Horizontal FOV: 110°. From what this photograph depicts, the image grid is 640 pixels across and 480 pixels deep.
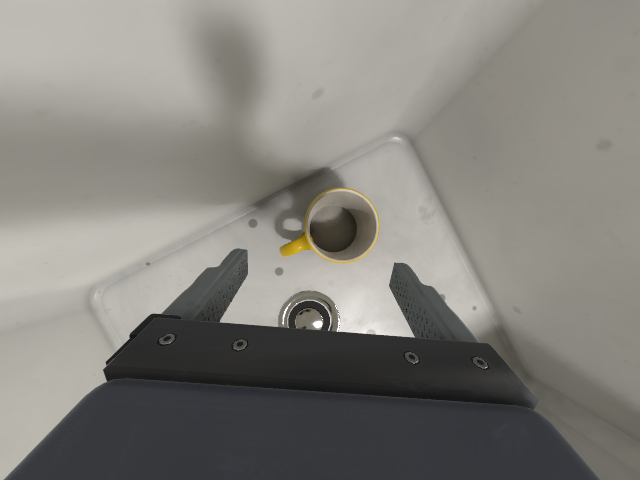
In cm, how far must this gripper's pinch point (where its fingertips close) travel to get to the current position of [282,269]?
17.7

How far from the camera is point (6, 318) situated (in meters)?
0.232

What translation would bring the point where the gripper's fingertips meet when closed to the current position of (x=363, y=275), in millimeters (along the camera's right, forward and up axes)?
(64, 172, -32)

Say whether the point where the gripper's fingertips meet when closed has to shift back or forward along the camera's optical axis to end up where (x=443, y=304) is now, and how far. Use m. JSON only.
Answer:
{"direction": "back", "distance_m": 0.046}

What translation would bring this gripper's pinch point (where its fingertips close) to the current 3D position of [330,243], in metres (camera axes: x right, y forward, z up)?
(0.015, 0.162, 0.015)

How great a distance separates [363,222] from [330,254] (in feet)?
0.192

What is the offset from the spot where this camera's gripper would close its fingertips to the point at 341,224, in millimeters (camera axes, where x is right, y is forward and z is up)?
(31, 163, 43)

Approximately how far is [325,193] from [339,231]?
3.94 inches

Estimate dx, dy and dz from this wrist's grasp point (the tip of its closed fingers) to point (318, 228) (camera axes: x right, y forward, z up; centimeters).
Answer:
(-0.2, 16.1, 3.7)

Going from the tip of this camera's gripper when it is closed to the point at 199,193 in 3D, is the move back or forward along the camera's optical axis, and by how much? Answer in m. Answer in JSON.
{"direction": "forward", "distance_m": 0.054}

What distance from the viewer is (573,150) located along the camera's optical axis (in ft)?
0.558

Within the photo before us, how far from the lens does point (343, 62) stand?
0.147 m

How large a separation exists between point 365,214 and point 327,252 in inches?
2.98

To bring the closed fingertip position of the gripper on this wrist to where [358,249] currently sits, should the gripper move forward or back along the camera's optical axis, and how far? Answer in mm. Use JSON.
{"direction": "forward", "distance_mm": 104}

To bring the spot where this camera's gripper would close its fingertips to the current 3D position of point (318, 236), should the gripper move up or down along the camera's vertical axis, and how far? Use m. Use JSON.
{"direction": "up", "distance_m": 0.025}

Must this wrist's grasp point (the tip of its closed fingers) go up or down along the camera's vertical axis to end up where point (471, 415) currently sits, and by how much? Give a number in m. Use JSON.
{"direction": "down", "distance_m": 0.020}

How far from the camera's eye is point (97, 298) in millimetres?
316

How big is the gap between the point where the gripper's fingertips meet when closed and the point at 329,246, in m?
0.163

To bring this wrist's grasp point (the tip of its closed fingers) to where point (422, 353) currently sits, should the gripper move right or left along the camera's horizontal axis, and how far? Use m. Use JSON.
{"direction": "right", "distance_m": 0.031}

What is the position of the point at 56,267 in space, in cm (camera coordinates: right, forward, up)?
(-24.9, 21.4, -2.6)
